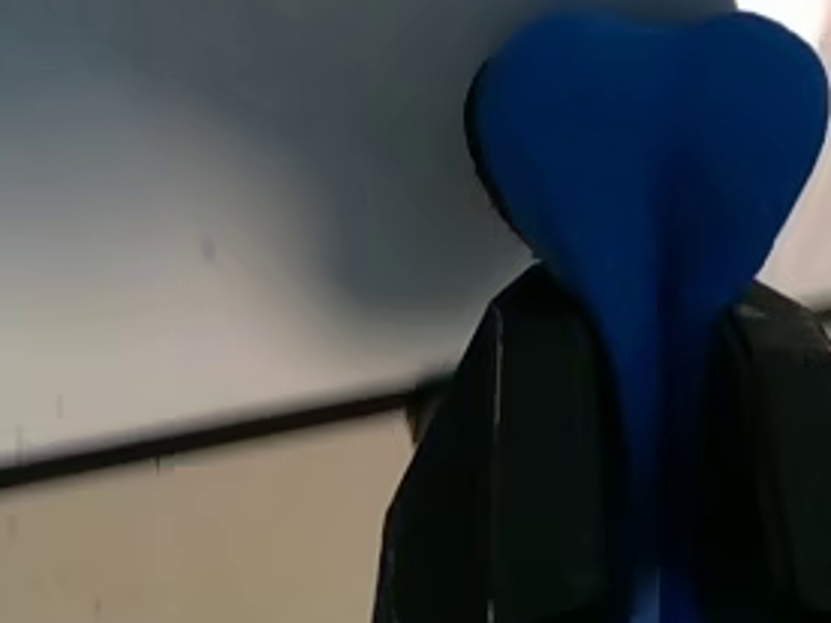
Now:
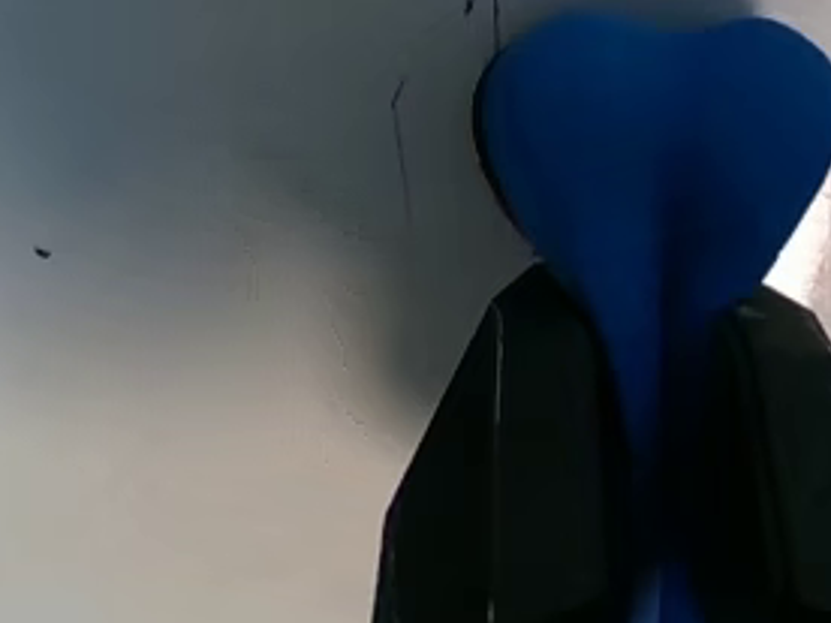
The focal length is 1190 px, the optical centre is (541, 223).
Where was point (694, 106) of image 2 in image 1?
moved
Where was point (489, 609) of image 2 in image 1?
on the gripper
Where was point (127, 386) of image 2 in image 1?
out of view
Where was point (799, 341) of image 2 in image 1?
on the gripper
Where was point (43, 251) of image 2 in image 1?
out of view
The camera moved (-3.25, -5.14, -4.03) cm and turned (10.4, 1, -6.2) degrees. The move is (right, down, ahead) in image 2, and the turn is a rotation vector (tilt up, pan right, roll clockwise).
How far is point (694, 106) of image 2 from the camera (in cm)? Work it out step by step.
Match in image 1: it moved, so can't triangulate
Depth by eye ~ 11.0 cm
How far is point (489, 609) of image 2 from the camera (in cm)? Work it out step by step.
Match in image 1: it moves with the camera, so can't triangulate
Depth by eye ~ 7.9 cm
